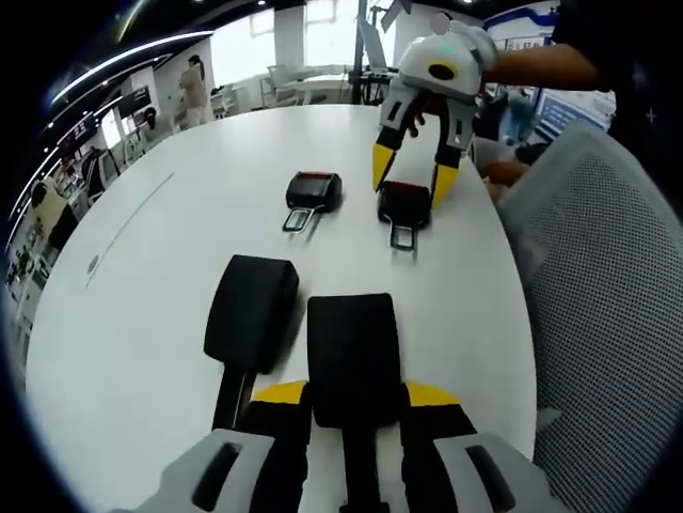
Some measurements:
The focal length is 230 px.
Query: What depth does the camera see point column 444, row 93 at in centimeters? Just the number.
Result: 15.6
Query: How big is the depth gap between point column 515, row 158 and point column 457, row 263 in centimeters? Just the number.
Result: 53.0
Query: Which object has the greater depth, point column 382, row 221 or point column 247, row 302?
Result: point column 382, row 221
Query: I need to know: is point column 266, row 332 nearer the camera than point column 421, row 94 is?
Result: Yes.
